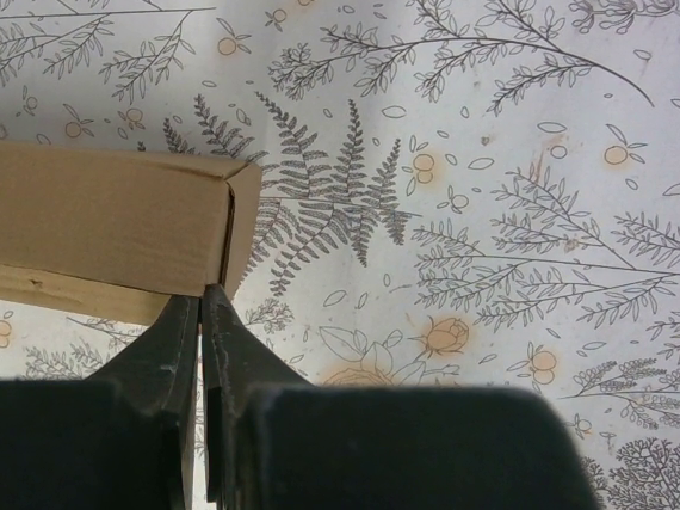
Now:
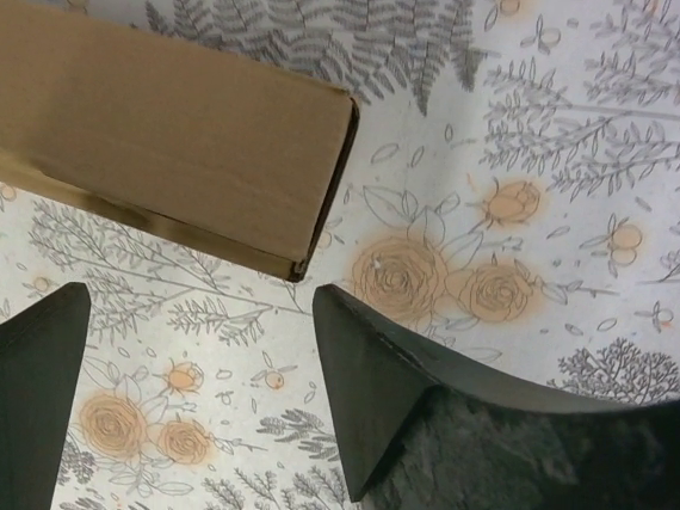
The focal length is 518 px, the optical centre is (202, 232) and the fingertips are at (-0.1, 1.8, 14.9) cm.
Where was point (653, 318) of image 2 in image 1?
[575, 427]
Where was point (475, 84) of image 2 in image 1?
[404, 240]
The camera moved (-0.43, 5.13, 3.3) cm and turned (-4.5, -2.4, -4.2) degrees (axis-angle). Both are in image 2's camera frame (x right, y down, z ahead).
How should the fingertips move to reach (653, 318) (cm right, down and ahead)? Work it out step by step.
In image 1: (575, 427)
Lens distortion: small
With the camera's turn undone = (575, 427) rotated by (4.5, 2.4, 4.2) degrees = (584, 414)
Shift in y = 414 - 318 = 96 px
Pixels from centre = 414 - 232 = 182 px
Depth = (focal length * move down - pixels from centre * move ahead) / shift = (518 * 5.13 - 182 * 3.3) / 96 = (2657.34 - 600.6) / 96 = 2056.74 / 96 = 21.4 cm
Right of the camera ≈ 18.9 cm
Down from the camera ≈ 3.6 cm
Offset = (right, down, depth) - fingertips = (18.9, 3.6, 21.4) - (-0.1, 1.8, 14.9) = (19.0, 1.8, 6.5) cm
Between the fingers? no
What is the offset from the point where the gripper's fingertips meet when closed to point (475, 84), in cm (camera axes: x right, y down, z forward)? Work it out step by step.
In image 1: (404, 240)
Lens distortion: small
With the camera's turn undone = (404, 240) rotated by (4.5, 2.4, 4.2) degrees = (430, 215)
Shift in y = 215 - 84 = 131 px
Pixels from centre = 215 - 232 = -17 px
Depth = (focal length * move down - pixels from centre * move ahead) / shift = (518 * 5.13 - (-17) * 3.3) / 131 = (2657.34 - (-56.1)) / 131 = 2713.44 / 131 = 20.7 cm
Right of the camera = (x - centre x) * depth / focal length = (475 - 202) * 20.7 / 518 = 10.9 cm
Down from the camera = (y - centre y) * depth / focal length = (84 - 232) * 20.7 / 518 = -5.9 cm
Offset = (right, down, depth) - fingertips = (10.9, -5.9, 20.7) - (-0.1, 1.8, 14.9) = (11.0, -7.7, 5.8) cm
Between the fingers? no
